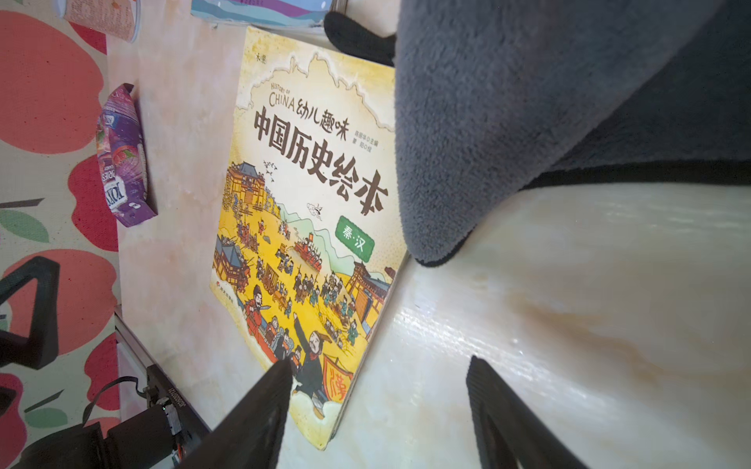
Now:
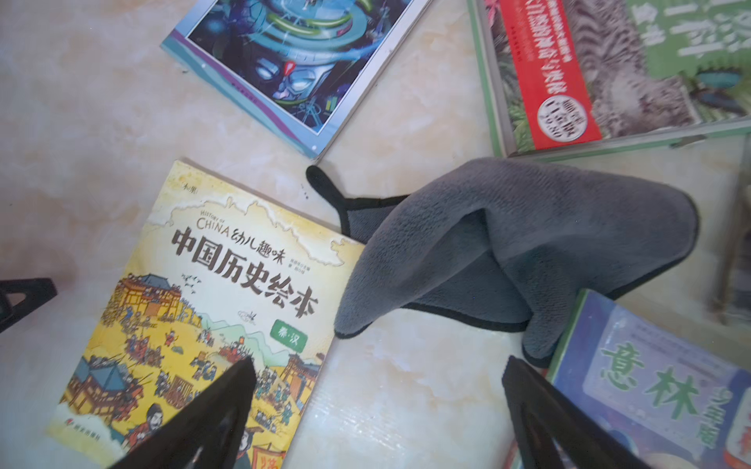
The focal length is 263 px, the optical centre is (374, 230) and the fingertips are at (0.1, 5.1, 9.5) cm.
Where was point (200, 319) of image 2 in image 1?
[279, 210]
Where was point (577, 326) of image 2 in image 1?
out of view
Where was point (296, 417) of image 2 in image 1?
[362, 340]
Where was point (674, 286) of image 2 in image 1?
out of view
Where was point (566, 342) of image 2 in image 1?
out of view
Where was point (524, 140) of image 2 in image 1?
out of view
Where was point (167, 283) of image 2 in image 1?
[255, 171]
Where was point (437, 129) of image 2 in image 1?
out of view
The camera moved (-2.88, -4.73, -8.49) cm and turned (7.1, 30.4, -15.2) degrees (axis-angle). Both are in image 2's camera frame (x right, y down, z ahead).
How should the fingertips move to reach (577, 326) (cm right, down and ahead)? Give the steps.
In image 1: out of view, so can't triangulate
Estimated depth ≈ 19.1 cm
Right of the camera ≈ 14.8 cm
Down from the camera ≈ 6.5 cm
From the fingertips = (right, down, depth) - fingertips = (14.8, 6.5, 19.1) - (0.1, 5.1, 9.5) = (14.7, 1.4, 9.6) cm
Would the fingertips close on that exact spot? no
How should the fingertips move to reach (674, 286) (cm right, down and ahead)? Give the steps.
In image 1: out of view, so can't triangulate
Estimated depth ≈ 21.2 cm
Right of the camera ≈ 24.3 cm
Down from the camera ≈ 4.2 cm
From the fingertips = (right, down, depth) - fingertips = (24.3, 4.2, 21.2) - (0.1, 5.1, 9.5) = (24.2, -0.9, 11.7) cm
Would the fingertips close on that exact spot? no
